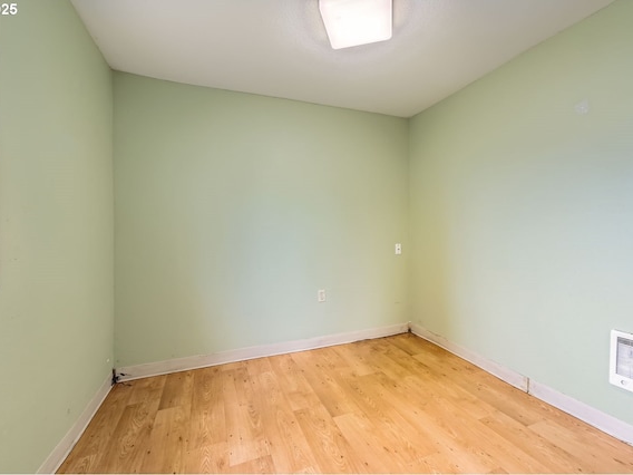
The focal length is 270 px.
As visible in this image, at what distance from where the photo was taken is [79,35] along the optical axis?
1.60 meters

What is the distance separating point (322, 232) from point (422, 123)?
5.23ft

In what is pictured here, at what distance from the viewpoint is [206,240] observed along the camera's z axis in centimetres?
233

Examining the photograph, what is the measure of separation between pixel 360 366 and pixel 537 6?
268cm

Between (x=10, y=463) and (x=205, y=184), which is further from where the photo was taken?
(x=205, y=184)

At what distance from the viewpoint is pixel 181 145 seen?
7.41 feet

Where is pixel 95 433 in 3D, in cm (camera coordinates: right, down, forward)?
(-127, 113, 158)

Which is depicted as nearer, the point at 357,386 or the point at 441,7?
the point at 441,7

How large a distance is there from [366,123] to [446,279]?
1807mm

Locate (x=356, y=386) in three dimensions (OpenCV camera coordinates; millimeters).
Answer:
(302, 1120, 2015)

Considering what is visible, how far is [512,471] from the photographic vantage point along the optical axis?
1.27 meters

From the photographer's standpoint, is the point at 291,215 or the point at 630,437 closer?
the point at 630,437

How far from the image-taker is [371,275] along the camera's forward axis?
291cm

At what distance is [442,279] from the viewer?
262cm

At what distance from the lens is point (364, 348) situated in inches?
105

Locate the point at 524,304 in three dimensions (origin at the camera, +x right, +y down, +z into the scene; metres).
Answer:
(1.52, 0.49, 1.93)

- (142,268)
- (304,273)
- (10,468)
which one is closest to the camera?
(10,468)

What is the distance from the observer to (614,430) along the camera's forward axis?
4.77ft

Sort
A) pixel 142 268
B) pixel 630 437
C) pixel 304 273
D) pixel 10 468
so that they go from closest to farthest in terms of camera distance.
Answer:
pixel 10 468
pixel 630 437
pixel 142 268
pixel 304 273

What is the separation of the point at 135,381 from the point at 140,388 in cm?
13

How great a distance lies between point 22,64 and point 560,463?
303 cm

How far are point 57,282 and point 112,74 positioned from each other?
167cm

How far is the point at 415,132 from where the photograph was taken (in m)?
2.95
